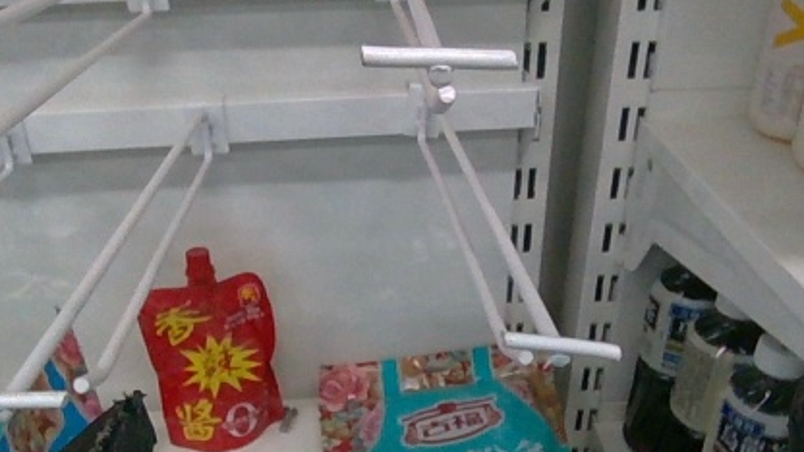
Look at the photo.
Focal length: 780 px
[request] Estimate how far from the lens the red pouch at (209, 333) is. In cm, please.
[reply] 58 cm
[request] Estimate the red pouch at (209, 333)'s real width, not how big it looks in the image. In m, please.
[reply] 0.09 m
